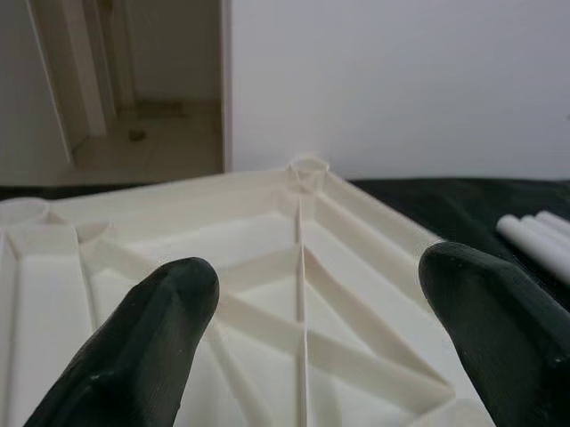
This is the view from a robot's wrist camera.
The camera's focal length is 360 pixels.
<question>From the camera, how far is the white ribbed tabletop at (x=268, y=268), in m?</question>
<answer>About 0.30 meters</answer>
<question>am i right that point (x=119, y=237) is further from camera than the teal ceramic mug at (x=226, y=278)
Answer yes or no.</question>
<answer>Not in view</answer>
<question>Are the camera and the round leg socket at (x=309, y=165) less than 0.31 meters apart? Answer yes or no.</question>
<answer>No</answer>
